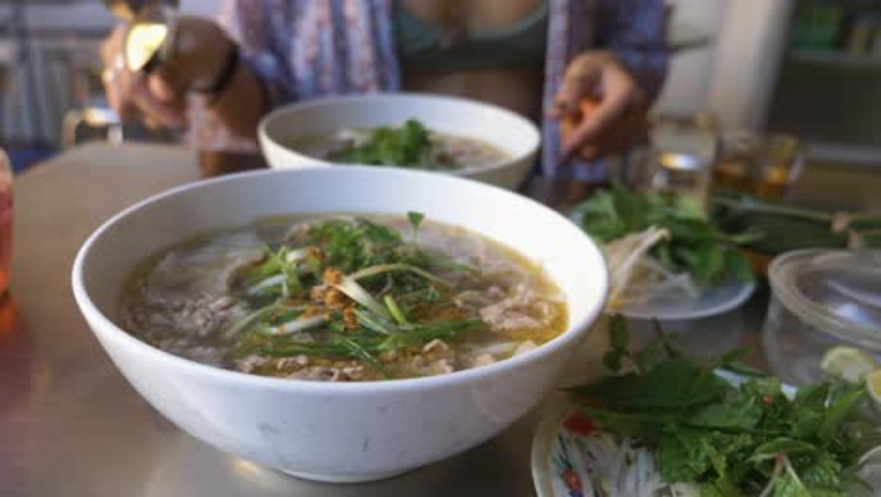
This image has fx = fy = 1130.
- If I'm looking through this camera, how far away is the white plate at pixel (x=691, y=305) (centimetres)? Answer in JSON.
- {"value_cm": 65.8}
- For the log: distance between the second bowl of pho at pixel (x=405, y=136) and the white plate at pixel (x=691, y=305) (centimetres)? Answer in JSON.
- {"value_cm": 21.0}
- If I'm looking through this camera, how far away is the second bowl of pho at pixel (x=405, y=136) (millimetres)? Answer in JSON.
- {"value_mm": 724}
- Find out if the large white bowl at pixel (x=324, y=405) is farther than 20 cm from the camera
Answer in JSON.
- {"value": true}
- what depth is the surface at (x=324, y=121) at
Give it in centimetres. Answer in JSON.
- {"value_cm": 80.7}
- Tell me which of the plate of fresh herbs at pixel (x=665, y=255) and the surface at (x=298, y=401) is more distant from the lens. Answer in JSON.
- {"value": "plate of fresh herbs at pixel (x=665, y=255)"}
